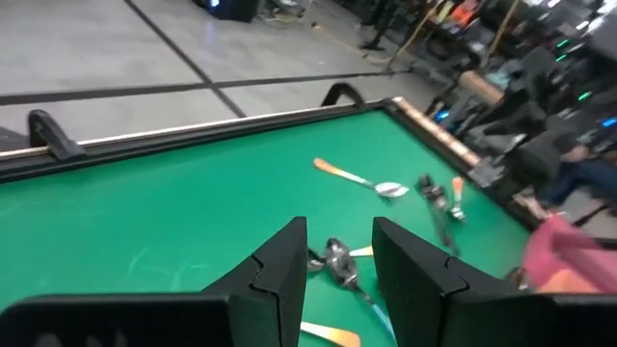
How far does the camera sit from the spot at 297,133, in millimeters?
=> 579 millimeters.
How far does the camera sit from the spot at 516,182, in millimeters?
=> 693 millimeters.
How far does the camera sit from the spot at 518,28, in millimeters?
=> 3900 millimeters.
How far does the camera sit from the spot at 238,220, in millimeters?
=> 380 millimeters.
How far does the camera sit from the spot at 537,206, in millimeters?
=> 741 millimeters.
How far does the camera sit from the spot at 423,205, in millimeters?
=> 578 millimeters.
